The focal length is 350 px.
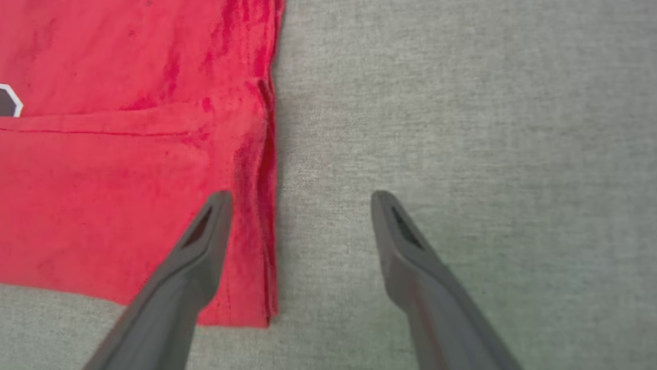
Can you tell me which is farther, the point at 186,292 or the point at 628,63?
the point at 628,63

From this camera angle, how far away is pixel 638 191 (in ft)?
0.40

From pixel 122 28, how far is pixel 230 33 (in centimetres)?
6.5

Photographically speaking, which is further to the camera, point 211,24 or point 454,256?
point 211,24

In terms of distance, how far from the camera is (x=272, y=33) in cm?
14.7

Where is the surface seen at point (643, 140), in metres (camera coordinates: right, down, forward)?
(0.108, -0.015, 0.125)

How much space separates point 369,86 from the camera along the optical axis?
14.0 centimetres

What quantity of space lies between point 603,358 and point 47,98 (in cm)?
25.7

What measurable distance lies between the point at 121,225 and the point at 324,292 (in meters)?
0.09

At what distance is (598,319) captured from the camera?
0.12 metres

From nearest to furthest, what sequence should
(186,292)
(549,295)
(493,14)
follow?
(186,292)
(549,295)
(493,14)

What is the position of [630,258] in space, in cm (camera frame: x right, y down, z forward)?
(9.8, 2.4, 11.9)

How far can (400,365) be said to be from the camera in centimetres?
12.3

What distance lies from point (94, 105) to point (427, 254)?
163mm

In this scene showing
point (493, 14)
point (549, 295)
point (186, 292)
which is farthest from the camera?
point (493, 14)

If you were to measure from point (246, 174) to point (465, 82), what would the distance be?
9.1 centimetres

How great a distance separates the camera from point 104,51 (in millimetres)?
165

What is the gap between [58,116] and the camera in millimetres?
156

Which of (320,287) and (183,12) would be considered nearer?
(320,287)

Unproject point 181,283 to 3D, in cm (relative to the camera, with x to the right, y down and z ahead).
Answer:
(-3.1, 2.1, 7.2)

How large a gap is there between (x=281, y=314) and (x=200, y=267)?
0.201 ft

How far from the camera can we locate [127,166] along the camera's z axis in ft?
0.48

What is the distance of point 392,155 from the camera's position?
134 millimetres
